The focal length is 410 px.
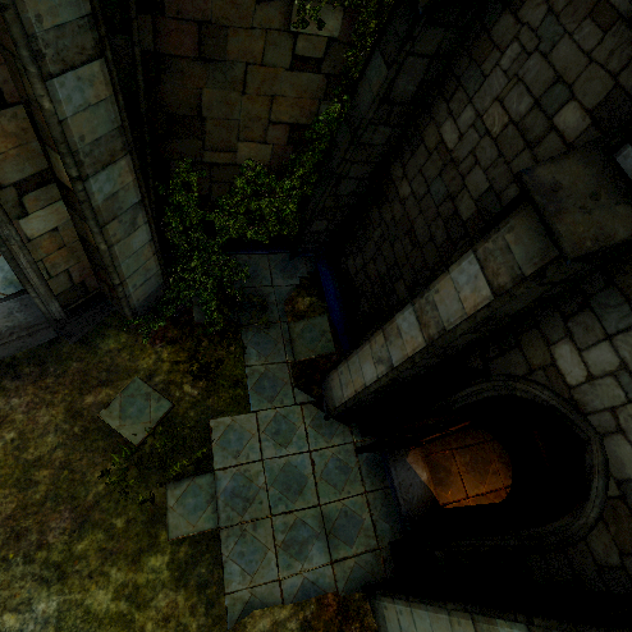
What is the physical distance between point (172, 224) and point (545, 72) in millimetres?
6296

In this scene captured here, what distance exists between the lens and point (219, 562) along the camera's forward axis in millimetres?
6170

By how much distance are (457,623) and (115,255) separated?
20.1 ft

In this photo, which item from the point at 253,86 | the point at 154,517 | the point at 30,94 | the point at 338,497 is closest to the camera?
the point at 30,94

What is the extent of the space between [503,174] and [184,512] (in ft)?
20.7

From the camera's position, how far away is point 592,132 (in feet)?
11.8

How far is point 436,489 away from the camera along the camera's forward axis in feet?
23.9

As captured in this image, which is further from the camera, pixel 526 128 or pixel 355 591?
pixel 355 591

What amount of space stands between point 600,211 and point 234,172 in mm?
5661

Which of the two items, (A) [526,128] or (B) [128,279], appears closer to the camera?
(A) [526,128]

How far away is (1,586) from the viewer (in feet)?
18.2

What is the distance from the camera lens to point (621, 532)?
3.71 m

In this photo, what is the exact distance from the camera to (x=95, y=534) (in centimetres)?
603

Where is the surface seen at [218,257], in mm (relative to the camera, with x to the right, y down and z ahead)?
(-1936, -1179, 8033)

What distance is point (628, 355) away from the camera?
3.51m

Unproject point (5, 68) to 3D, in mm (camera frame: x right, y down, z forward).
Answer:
(-2988, -2392, 3780)

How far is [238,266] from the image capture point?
8240 mm

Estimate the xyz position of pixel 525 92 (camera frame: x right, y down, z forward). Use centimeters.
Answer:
(223, -239, 419)

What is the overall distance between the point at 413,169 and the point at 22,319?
261 inches

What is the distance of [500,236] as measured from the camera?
376 cm

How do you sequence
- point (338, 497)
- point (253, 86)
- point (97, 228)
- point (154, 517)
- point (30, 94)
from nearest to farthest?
1. point (30, 94)
2. point (97, 228)
3. point (253, 86)
4. point (154, 517)
5. point (338, 497)

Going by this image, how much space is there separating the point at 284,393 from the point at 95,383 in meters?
3.15

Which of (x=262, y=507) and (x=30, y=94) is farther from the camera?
(x=262, y=507)
